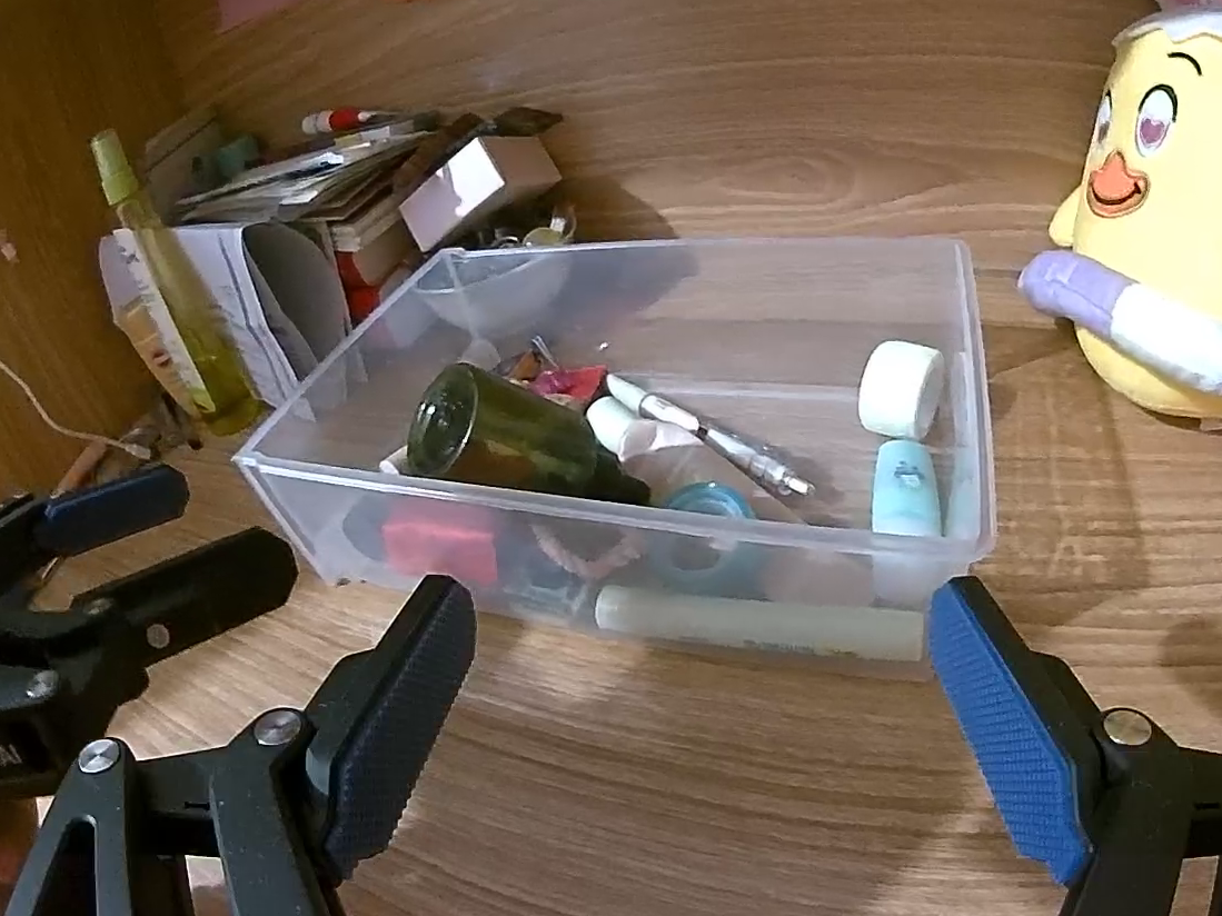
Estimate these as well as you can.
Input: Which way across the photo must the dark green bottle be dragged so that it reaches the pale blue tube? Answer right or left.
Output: right
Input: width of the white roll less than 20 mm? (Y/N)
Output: N
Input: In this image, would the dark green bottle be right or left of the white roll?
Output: left
